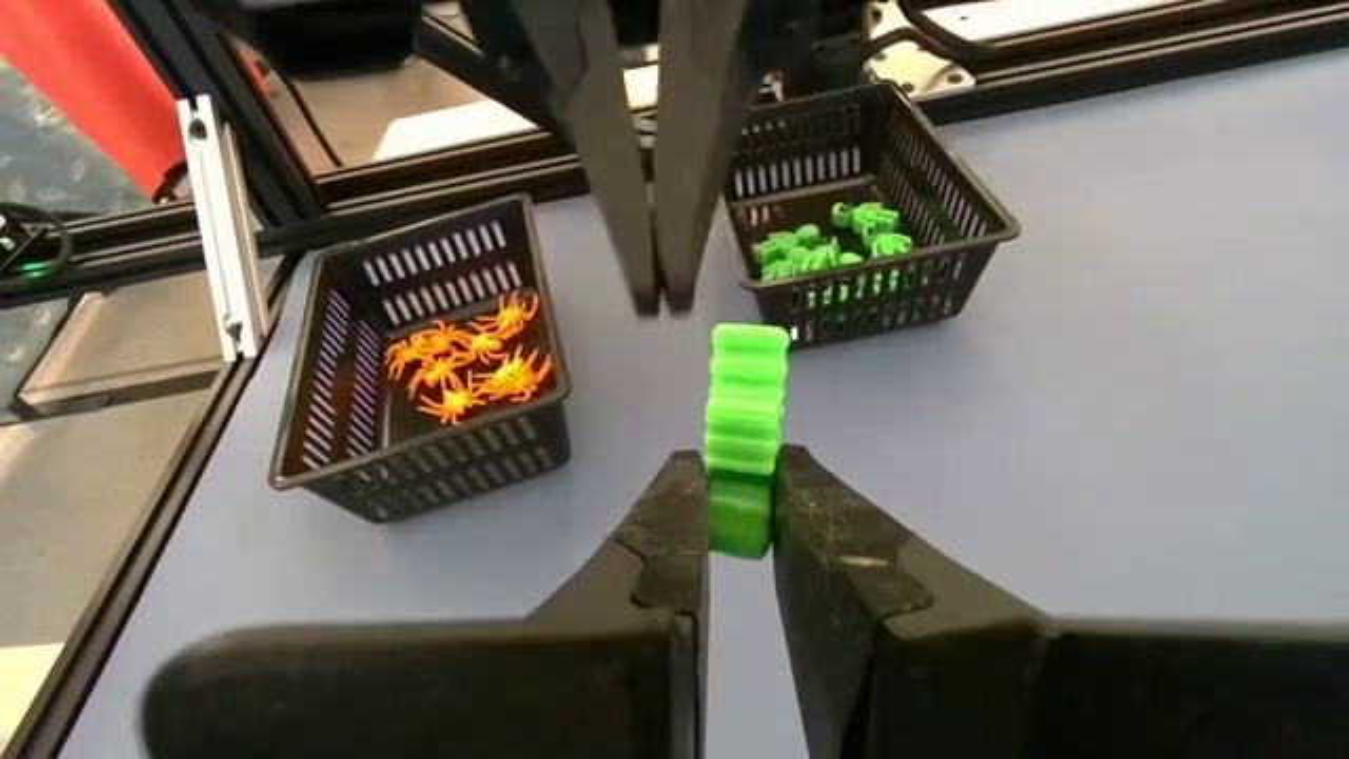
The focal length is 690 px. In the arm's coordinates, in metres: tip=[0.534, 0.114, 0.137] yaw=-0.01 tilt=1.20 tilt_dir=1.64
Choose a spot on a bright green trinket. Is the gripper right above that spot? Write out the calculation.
Bright green trinket: pixel (747, 391)
Going straight down, the gripper lands at: (737, 490)
Error right in the image ≈ 0.004 m
Error up in the image ≈ 0.003 m
Image right, in the arm's axes = (cos(yaw), sin(yaw)) = (cos(-0.01), sin(-0.01)) = (1.000, -0.010)
Image up, in the arm's axes = (-sin(yaw), cos(yaw)) = (0.010, 1.000)
Move = error right · image right + error up · image up = 0.004 · (1.000, -0.010) + 0.003 · (0.010, 1.000) = (0.004, 0.003) m
Goal = tip + move = (0.534, 0.114) + (0.004, 0.003) = (0.538, 0.117) m
Length of the move = √(0.004² + 0.003²) = 0.005 m
Lined up (within 0.02 m)? 0.005 < 0.02, so yes
